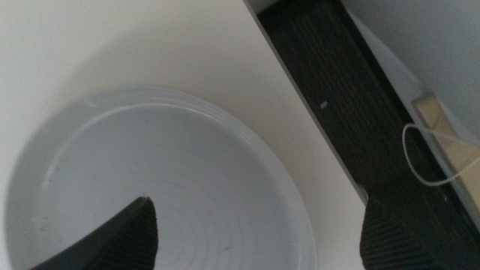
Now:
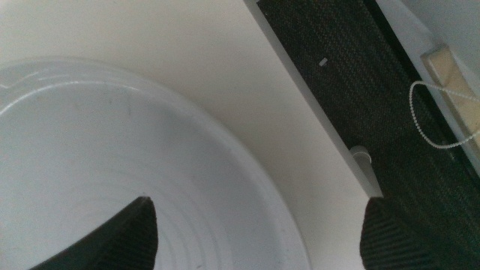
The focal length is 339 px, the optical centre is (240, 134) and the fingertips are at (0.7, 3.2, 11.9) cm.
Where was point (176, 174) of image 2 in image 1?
[216, 174]
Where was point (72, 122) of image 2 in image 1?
[141, 133]
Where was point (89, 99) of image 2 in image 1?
[157, 116]
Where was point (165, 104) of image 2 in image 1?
[215, 122]
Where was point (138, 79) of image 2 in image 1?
[199, 102]
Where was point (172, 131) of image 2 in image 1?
[217, 142]
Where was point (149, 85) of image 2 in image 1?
[206, 106]
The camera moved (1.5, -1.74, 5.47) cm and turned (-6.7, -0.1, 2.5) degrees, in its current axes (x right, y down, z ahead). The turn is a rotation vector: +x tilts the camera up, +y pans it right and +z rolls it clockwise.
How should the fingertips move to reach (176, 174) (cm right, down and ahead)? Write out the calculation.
In image 1: (216, 174)
Lens distortion: small
With the camera's turn undone = (216, 174) rotated by (6.7, 0.1, -2.5) degrees = (218, 135)
Disparity in x = 218 - 176 = 42 px
Pixels from centre = 218 - 240 = -22 px
Depth = (focal length * move right - pixels from centre * move ahead) / disparity = (339 * 1.5 - (-22) * 5.47) / 42 = (508.5 - (-120.34)) / 42 = 628.84 / 42 = 15.0 cm
Right of the camera = (x - centre x) * depth / focal length = (176 - 240) * 15.0 / 339 = -2.8 cm
Down from the camera = (y - centre y) * depth / focal length = (174 - 134) * 15.0 / 339 = 1.8 cm
From the fingertips = (right, down, depth) - fingertips = (-2.8, 1.8, 15.0) - (0.7, 3.2, 11.9) = (-3.5, -1.4, 3.1) cm
Is that point where the fingertips would close? no
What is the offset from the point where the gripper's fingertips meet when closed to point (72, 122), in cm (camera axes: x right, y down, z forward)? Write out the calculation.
In image 1: (141, 133)
Lens distortion: small
With the camera's turn undone = (141, 133) rotated by (6.7, 0.1, -2.5) degrees = (140, 98)
Disparity in x = 140 - 72 = 68 px
Pixels from centre = 140 - 240 = -100 px
Depth = (focal length * move right - pixels from centre * move ahead) / disparity = (339 * 1.5 - (-100) * 5.47) / 68 = (508.5 - (-547)) / 68 = 1055.5 / 68 = 15.5 cm
Right of the camera = (x - centre x) * depth / focal length = (72 - 240) * 15.5 / 339 = -7.7 cm
Down from the camera = (y - centre y) * depth / focal length = (122 - 134) * 15.5 / 339 = -0.5 cm
From the fingertips = (right, down, depth) - fingertips = (-7.7, -0.5, 15.5) - (0.7, 3.2, 11.9) = (-8.4, -3.7, 3.6) cm
Is that point where the fingertips would close? no
